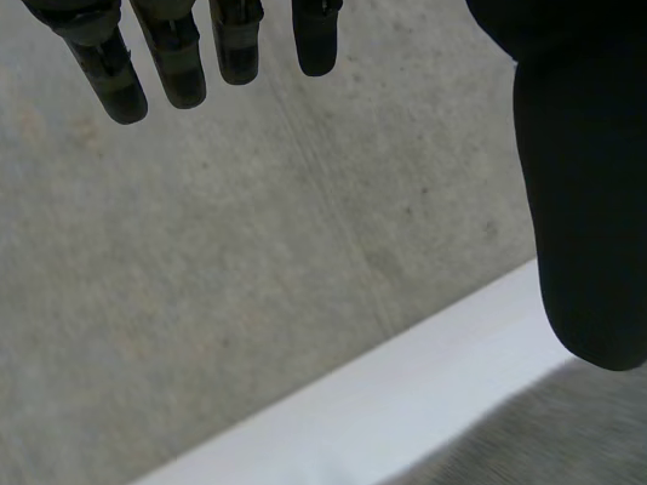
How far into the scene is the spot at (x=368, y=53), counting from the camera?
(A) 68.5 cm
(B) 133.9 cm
(A) 68.5 cm
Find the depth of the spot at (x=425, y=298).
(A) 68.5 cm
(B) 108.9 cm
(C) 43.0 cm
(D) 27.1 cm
(A) 68.5 cm
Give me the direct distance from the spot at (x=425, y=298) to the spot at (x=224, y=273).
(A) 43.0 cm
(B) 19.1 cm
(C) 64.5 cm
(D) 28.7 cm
(D) 28.7 cm
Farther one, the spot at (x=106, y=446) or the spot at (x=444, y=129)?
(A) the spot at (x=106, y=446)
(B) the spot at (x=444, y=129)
(B) the spot at (x=444, y=129)
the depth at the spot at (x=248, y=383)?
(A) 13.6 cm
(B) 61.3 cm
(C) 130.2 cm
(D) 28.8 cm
(B) 61.3 cm
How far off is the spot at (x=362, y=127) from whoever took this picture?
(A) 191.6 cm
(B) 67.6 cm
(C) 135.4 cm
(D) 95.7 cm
(B) 67.6 cm
